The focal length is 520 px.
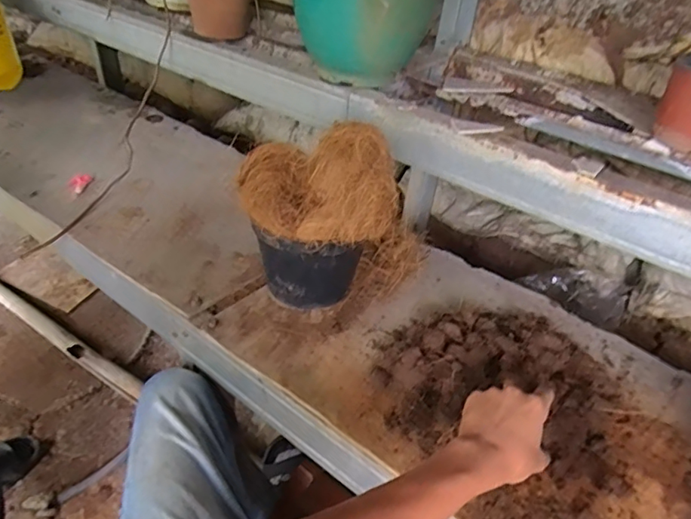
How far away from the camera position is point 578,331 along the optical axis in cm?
74.1

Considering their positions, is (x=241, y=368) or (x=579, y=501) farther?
(x=241, y=368)

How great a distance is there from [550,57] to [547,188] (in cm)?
47.2

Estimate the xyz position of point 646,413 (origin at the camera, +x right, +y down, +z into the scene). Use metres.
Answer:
(0.369, 0.188, 0.631)

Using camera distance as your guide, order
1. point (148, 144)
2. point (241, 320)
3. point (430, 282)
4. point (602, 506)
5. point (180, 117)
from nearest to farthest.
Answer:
point (602, 506)
point (241, 320)
point (430, 282)
point (148, 144)
point (180, 117)

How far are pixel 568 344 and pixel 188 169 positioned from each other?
29.90 inches

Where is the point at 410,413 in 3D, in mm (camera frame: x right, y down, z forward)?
(74, 175, 585)

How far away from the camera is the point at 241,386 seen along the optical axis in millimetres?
669

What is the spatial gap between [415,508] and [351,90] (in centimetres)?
57.8

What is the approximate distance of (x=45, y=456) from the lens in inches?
46.11

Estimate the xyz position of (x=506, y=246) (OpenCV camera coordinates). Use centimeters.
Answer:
(38.8, -3.2, 124.2)

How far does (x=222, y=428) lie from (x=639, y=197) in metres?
0.568

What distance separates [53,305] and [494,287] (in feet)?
4.410

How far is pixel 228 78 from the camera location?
36.69 inches

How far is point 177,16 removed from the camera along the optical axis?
41.04 inches

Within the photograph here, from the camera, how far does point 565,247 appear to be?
1.168 metres

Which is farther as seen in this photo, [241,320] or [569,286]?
[569,286]

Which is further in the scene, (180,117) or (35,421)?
(180,117)

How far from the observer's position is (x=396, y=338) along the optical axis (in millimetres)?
693

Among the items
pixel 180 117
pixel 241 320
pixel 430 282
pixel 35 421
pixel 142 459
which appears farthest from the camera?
pixel 180 117

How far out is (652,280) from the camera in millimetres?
1080

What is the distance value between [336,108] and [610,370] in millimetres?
534

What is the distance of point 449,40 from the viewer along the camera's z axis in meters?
0.960
